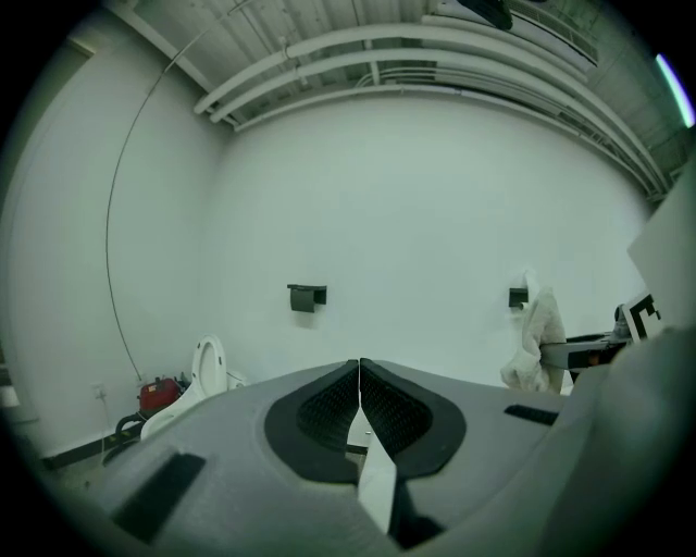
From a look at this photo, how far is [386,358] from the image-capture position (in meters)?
0.77

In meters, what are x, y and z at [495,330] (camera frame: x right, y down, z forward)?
(0.727, 0.265, 0.660)

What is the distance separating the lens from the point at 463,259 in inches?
28.01

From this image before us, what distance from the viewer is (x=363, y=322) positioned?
800 millimetres

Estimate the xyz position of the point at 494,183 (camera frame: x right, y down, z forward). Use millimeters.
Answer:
(798, -535, 675)

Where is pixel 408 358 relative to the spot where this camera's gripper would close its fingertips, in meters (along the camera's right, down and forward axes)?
(0.270, 0.347, 0.637)

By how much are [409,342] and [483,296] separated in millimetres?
435

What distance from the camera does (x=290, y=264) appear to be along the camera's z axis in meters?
0.90

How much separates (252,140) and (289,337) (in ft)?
5.37

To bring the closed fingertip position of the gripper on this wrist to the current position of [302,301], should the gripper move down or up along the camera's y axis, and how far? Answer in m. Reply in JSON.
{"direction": "down", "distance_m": 0.061}

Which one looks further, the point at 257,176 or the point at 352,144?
the point at 257,176

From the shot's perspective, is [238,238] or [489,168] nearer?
[489,168]

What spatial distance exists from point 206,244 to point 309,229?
3.266ft

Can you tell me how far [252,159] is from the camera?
3.376 feet

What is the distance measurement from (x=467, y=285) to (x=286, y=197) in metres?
1.13

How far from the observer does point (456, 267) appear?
71.8 centimetres

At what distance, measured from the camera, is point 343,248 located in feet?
2.74

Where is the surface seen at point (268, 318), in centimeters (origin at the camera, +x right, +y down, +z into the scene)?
(-51.0, 24.3, 91.7)

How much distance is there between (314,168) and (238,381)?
1288 mm

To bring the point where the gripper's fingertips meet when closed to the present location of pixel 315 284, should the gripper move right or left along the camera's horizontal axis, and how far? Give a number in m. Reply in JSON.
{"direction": "left", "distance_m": 0.202}

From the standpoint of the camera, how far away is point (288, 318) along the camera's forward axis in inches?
34.91

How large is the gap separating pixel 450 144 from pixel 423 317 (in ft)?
3.35

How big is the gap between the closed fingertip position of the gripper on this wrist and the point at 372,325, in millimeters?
710

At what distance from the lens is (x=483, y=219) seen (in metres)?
0.69
